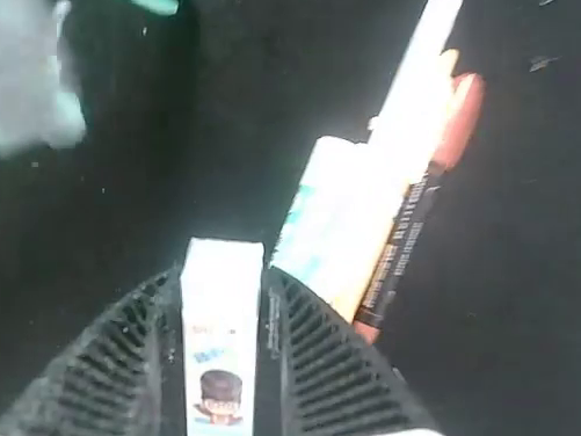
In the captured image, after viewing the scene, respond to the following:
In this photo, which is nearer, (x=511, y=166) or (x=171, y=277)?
(x=171, y=277)

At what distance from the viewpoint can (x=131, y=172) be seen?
209 millimetres

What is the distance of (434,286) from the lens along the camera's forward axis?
0.788 ft

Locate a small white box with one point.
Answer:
[223,373]

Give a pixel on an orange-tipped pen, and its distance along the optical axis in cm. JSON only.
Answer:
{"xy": [455, 118], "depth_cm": 23.5}

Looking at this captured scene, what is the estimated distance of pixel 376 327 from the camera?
0.765ft

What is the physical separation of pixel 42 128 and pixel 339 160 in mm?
119

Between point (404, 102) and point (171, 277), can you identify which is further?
point (404, 102)

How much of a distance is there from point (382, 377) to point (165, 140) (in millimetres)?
146

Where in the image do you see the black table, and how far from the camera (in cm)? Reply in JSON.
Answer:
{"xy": [550, 292], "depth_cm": 25.3}

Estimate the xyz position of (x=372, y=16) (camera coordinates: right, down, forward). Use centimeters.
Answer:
(3.5, -8.7, 23.1)

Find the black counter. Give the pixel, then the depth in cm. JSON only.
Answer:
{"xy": [550, 317], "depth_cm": 25.3}

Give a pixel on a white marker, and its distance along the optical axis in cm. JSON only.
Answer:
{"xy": [400, 118], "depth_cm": 22.3}

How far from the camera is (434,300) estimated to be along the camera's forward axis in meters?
0.240

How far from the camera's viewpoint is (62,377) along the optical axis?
91mm

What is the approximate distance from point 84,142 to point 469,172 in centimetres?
16.6

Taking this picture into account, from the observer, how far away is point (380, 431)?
8.5cm

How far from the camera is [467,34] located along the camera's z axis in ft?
0.790

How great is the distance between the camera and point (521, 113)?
24.7 cm

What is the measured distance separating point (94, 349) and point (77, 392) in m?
0.011

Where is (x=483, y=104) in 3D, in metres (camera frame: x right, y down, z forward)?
(0.086, -0.051, 0.243)
